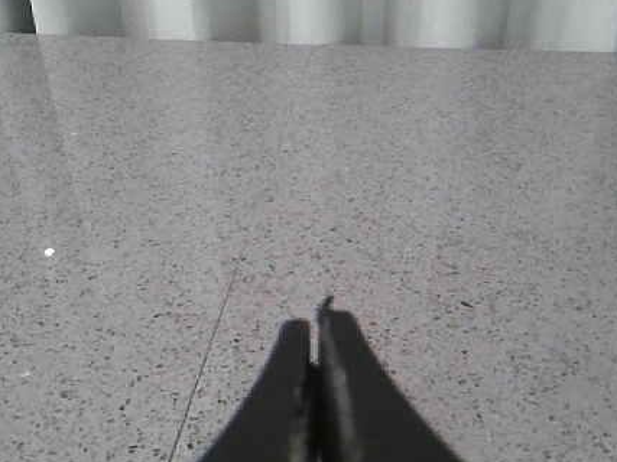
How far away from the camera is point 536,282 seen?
0.37m

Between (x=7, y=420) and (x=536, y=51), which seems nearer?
(x=7, y=420)

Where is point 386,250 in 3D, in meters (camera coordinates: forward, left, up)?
(0.400, -0.044, -0.011)

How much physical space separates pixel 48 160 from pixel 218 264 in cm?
18.3

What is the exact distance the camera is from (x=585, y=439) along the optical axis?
0.29 m

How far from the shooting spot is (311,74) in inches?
24.34

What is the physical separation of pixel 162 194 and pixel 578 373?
26.8cm

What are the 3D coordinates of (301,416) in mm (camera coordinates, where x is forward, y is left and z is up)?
(86, 1, -22)

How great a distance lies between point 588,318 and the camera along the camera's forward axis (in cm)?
35.1

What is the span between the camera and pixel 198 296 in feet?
1.22

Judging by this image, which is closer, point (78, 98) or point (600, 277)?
point (600, 277)

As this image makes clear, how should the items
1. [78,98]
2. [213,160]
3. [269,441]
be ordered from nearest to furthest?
[269,441] < [213,160] < [78,98]

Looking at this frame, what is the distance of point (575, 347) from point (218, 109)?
0.34 meters

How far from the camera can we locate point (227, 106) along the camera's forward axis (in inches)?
22.36

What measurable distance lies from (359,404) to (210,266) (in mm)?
312

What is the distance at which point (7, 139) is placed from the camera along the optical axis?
0.53 meters

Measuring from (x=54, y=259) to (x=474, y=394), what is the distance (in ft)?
0.79

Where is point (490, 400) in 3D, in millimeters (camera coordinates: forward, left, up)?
(310, -78, -72)

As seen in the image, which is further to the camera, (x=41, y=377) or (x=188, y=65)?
(x=188, y=65)

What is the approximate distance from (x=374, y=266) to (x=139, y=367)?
134 millimetres

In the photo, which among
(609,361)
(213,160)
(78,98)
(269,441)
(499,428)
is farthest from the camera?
(78,98)

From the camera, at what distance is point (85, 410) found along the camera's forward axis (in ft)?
1.03

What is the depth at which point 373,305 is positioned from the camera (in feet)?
1.19
